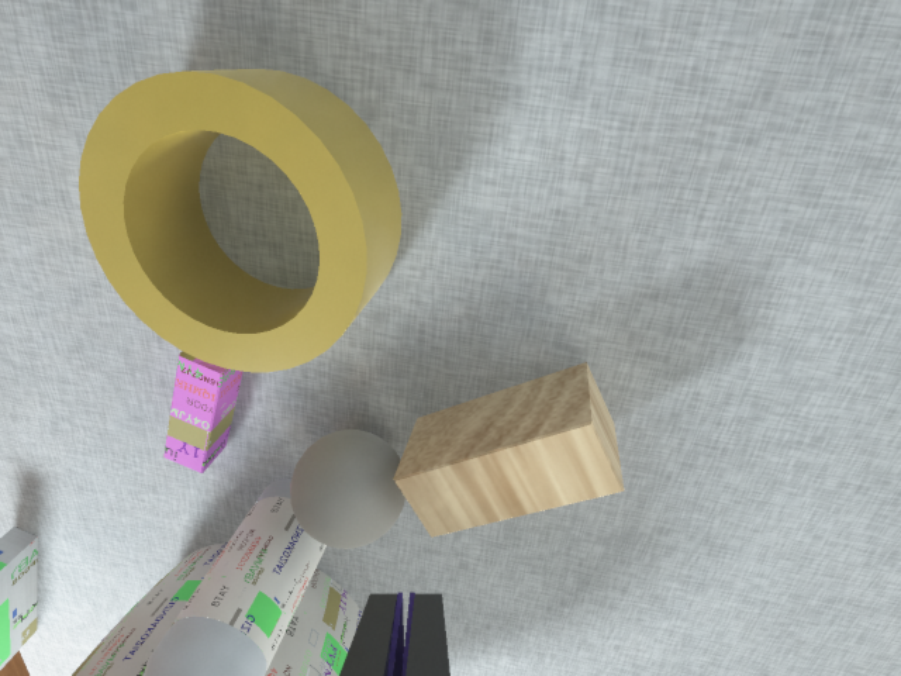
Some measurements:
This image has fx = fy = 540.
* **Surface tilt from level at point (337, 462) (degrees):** 65 deg
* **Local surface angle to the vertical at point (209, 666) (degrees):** 19 deg
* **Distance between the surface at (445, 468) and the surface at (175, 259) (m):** 0.14 meters
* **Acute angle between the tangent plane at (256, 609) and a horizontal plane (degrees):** 90 deg
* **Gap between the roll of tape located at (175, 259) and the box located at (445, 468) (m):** 0.06 meters
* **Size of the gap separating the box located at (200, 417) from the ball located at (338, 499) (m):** 0.05 meters
